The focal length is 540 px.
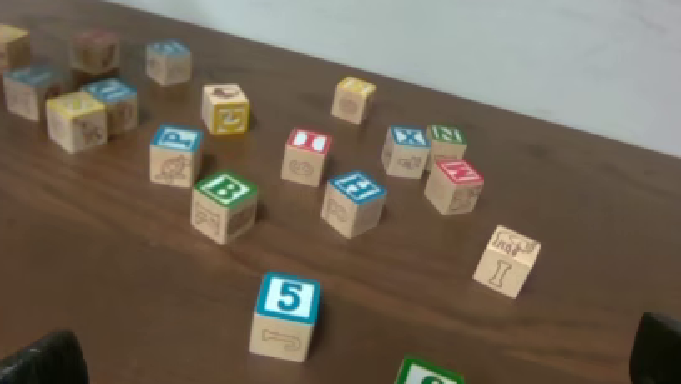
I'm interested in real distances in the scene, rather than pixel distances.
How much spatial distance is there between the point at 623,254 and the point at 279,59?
1.268 ft

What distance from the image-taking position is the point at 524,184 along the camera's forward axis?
0.47 metres

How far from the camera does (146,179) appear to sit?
0.38 m

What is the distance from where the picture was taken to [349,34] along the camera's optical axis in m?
0.59

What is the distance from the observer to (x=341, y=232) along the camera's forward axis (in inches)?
14.59

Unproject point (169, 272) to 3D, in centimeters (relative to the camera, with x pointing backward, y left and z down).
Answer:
(-31.4, 9.8, 4.7)

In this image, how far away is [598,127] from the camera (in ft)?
1.90

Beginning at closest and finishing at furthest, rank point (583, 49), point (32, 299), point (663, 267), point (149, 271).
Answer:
point (32, 299)
point (149, 271)
point (663, 267)
point (583, 49)

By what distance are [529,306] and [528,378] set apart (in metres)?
0.06

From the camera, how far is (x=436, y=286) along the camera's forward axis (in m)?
0.35

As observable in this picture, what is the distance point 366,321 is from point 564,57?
385 mm

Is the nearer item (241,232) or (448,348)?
(448,348)

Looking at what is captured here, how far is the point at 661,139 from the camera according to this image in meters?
0.57

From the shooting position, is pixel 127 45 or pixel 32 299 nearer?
pixel 32 299

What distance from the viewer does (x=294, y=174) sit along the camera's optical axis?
406 millimetres

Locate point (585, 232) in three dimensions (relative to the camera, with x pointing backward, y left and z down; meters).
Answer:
(-0.427, -0.194, 0.032)

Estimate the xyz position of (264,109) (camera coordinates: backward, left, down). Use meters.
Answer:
(-0.492, 0.069, -0.075)

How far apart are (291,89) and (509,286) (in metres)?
0.29

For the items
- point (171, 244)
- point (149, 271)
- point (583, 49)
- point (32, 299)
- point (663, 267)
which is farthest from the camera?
point (583, 49)

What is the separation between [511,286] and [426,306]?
0.198 feet

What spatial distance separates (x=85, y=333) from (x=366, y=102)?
30.6cm

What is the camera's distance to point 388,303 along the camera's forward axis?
12.88 inches
